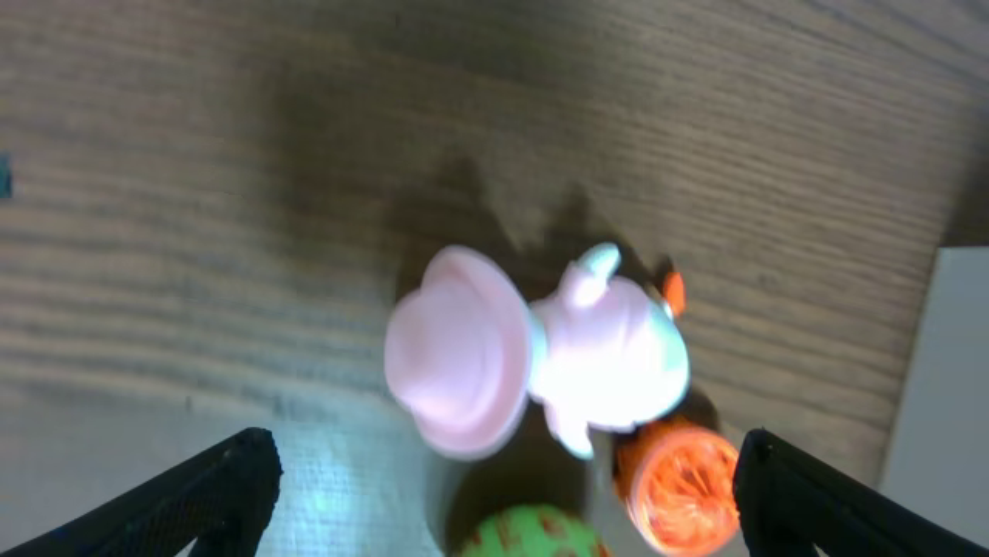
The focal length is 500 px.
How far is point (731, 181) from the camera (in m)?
0.22
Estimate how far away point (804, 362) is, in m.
0.24
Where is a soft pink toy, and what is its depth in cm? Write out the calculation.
Position in the image: (584, 350)
Opposite edges: (385, 353), (685, 350)
Apparent span = sqrt((685 - 385)^2 + (353 - 350)^2) = 300 px
True span: about 10.2 cm
Depth = focal length * true span / apparent span = 500 * 10.2 / 300 = 17.0 cm
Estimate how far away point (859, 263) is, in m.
0.24
